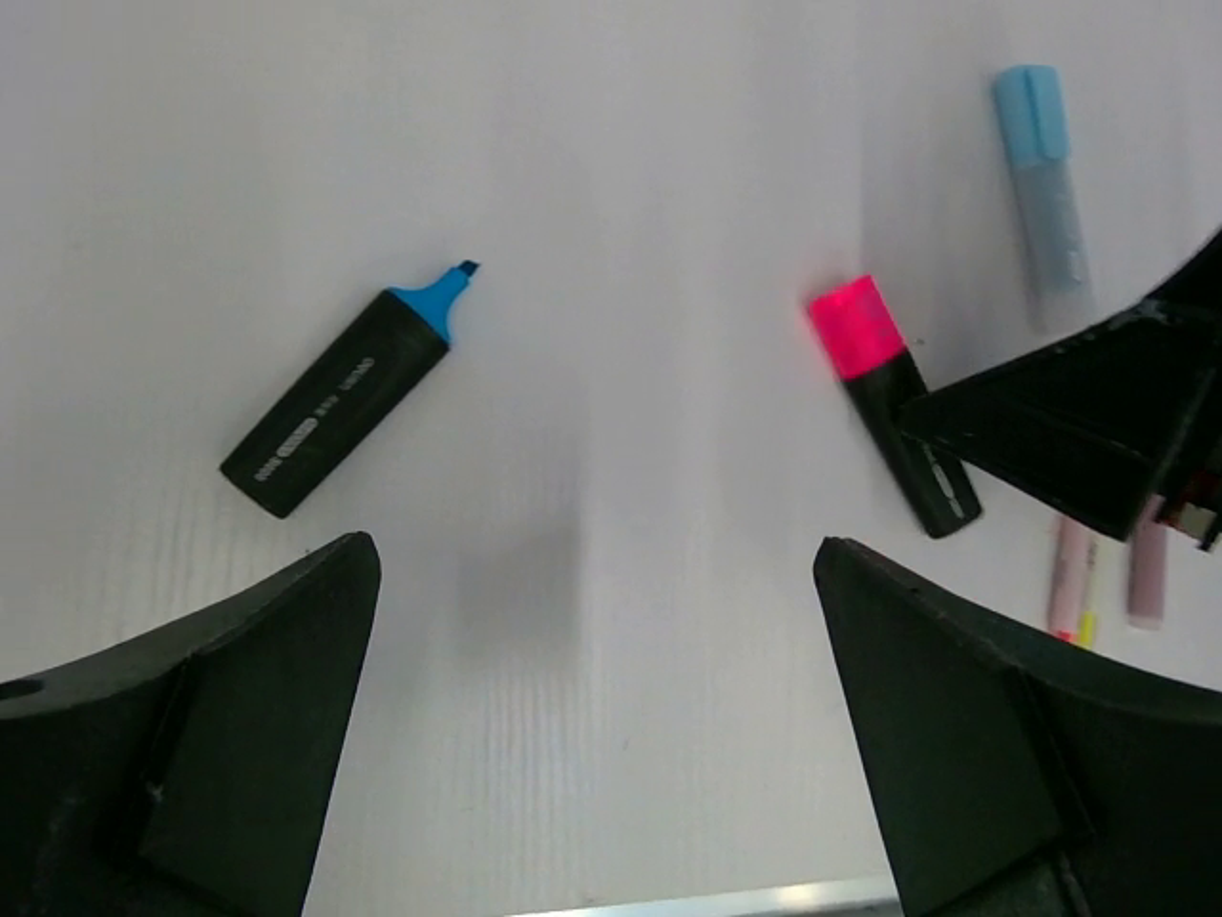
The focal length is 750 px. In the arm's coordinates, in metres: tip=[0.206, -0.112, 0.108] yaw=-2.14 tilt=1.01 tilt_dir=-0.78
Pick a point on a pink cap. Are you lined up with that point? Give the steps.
Pink cap: at (854, 325)
Spot straight below the gripper: (510, 556)
Gap right in the picture ≈ 0.121 m
Gap up in the picture ≈ 0.085 m
Picture right, in the arm's axes = (cos(yaw), sin(yaw)) = (cos(-2.14), sin(-2.14)) = (-0.539, -0.842)
Picture up, in the arm's axes = (-sin(yaw), cos(yaw)) = (0.842, -0.539)
Move = gap right * picture right + gap up * picture up = 0.121 * (-0.539, -0.842) + 0.085 * (0.842, -0.539) = (0.006, -0.148) m
Target = tip + move = (0.206, -0.112) + (0.006, -0.148) = (0.212, -0.260) m
Length of the move = sqrt(0.006^2 + (-0.148)^2) = 0.148 m
Lined up (within 0.02 m)? 0.148 >= 0.02, so no
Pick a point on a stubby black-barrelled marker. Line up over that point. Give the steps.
Stubby black-barrelled marker: at (396, 339)
Spot straight below the gripper: (510, 556)
Gap right in the picture ≈ -0.039 m
Gap up in the picture ≈ 0.064 m
Picture right, in the arm's axes = (cos(yaw), sin(yaw)) = (cos(-2.14), sin(-2.14)) = (-0.539, -0.842)
Picture up, in the arm's axes = (-sin(yaw), cos(yaw)) = (0.842, -0.539)
Move = gap right * picture right + gap up * picture up = -0.039 * (-0.539, -0.842) + 0.064 * (0.842, -0.539) = (0.075, -0.002) m
Target = tip + move = (0.206, -0.112) + (0.075, -0.002) = (0.281, -0.114) m
Length of the move = sqrt(0.075^2 + (-0.002)^2) = 0.075 m
Lined up before moving (within 0.02 m)? 0.075 >= 0.02, so no
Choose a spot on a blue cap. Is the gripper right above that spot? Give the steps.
Blue cap: at (1024, 90)
Spot straight below the gripper: (510, 556)
Gap right in the picture ≈ 0.214 m
Gap up in the picture ≈ 0.198 m
Picture right, in the arm's axes = (cos(yaw), sin(yaw)) = (cos(-2.14), sin(-2.14)) = (-0.539, -0.842)
Picture up, in the arm's axes = (-sin(yaw), cos(yaw)) = (0.842, -0.539)
Move = gap right * picture right + gap up * picture up = 0.214 * (-0.539, -0.842) + 0.198 * (0.842, -0.539) = (0.051, -0.287) m
Target = tip + move = (0.206, -0.112) + (0.051, -0.287) = (0.257, -0.399) m
Length of the move = sqrt(0.051^2 + (-0.287)^2) = 0.291 m
Lined up (within 0.02 m)? 0.291 >= 0.02, so no
